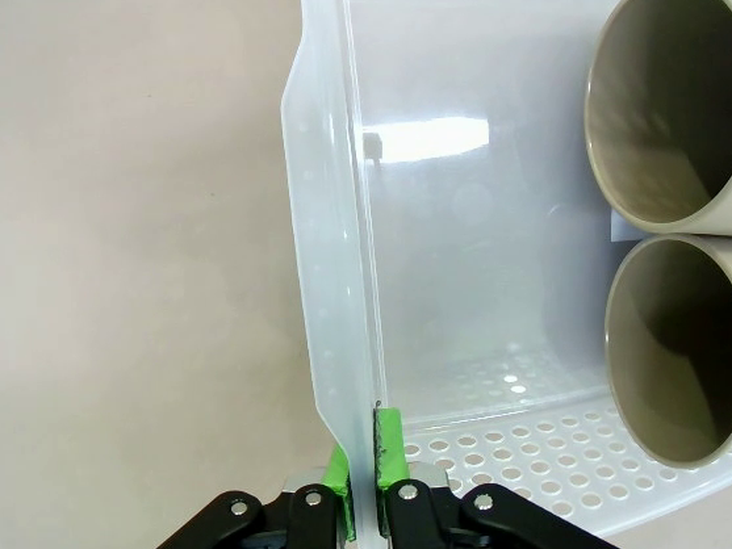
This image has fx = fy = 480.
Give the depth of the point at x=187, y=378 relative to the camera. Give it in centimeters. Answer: 21.1
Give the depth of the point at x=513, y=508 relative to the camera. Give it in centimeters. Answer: 8.8
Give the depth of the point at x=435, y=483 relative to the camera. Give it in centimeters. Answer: 10.4
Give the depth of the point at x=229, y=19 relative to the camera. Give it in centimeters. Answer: 17.4
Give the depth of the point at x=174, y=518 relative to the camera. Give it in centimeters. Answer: 23.1
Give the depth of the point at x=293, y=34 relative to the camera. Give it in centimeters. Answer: 17.5
